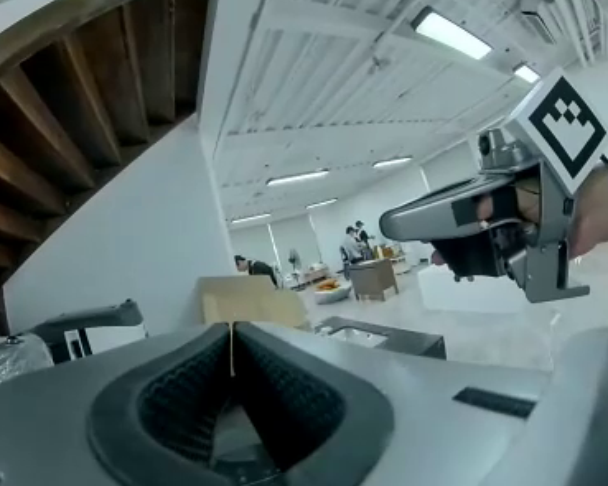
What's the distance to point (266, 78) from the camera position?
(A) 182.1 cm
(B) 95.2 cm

A

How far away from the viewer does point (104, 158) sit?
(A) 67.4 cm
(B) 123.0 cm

B

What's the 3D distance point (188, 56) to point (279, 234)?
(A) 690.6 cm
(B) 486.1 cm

B

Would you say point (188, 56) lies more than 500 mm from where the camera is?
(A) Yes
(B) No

A

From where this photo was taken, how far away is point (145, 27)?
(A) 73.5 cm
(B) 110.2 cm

A

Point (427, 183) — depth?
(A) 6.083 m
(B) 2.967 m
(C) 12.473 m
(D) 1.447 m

A

